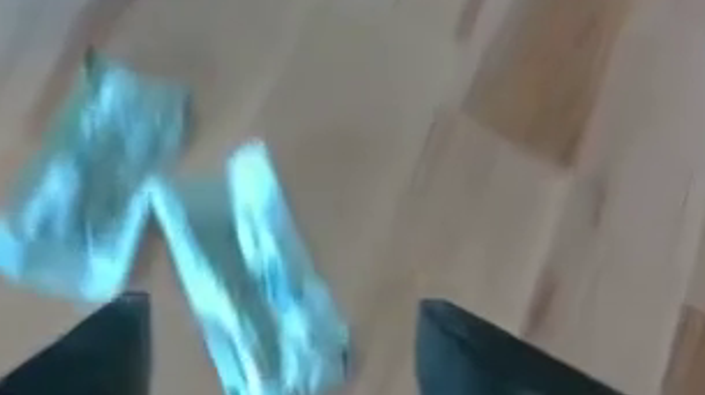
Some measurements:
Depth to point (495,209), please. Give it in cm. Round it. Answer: 22 cm
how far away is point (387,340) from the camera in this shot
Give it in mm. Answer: 199 mm
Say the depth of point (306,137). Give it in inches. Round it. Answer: 8 in
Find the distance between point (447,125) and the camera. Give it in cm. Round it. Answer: 23 cm
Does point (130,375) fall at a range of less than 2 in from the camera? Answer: no
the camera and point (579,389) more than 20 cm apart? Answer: no
